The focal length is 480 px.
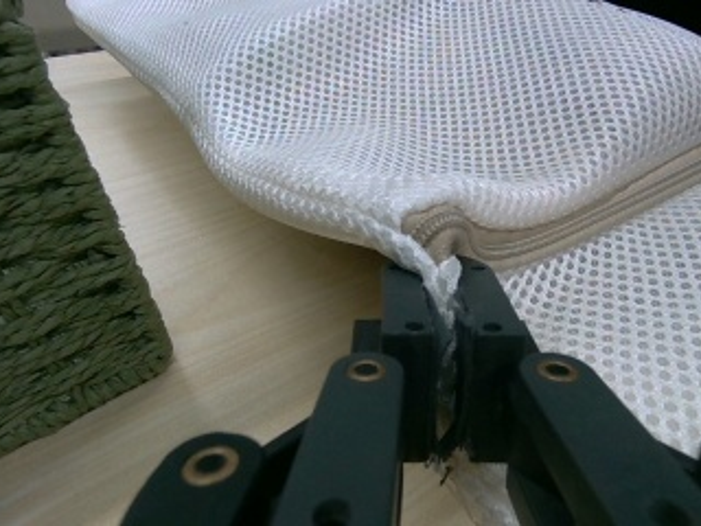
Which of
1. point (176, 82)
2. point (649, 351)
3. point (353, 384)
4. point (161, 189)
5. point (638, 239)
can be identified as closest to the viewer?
point (353, 384)

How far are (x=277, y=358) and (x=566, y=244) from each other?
0.363 ft

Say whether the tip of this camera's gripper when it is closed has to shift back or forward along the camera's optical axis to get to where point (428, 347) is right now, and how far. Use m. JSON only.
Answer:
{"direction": "back", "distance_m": 0.034}

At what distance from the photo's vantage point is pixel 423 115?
0.578ft

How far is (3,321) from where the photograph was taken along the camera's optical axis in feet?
0.437

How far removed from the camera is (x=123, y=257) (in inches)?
5.63

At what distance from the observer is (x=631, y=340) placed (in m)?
0.112

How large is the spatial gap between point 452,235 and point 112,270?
0.098 metres

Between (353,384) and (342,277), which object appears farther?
(342,277)

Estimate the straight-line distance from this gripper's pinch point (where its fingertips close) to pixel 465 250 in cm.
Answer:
1.7

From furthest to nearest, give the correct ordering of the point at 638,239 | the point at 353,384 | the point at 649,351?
the point at 638,239
the point at 649,351
the point at 353,384

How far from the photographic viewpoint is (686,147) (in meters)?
0.157

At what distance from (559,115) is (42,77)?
0.481ft

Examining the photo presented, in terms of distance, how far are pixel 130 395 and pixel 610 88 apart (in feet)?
0.641

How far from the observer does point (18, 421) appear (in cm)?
15.0

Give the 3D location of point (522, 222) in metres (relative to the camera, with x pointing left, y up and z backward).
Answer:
(-0.047, 0.011, -0.127)

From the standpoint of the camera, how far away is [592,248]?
0.452ft

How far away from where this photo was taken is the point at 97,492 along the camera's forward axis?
14.6 centimetres

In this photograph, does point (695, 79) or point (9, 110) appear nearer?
point (9, 110)

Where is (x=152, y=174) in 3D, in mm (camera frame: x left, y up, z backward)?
(111, 50, -280)

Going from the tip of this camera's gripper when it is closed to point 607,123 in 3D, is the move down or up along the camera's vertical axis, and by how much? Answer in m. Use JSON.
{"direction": "up", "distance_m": 0.052}

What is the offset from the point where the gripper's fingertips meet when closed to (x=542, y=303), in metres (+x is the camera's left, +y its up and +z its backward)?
(-0.031, -0.003, -0.011)

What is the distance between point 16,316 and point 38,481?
52 millimetres

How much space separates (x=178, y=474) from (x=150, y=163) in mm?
266

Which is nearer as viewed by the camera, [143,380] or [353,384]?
[353,384]

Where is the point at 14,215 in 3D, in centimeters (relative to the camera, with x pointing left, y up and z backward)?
(8.1, 1.1, -12.2)

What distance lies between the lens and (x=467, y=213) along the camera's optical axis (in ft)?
0.377
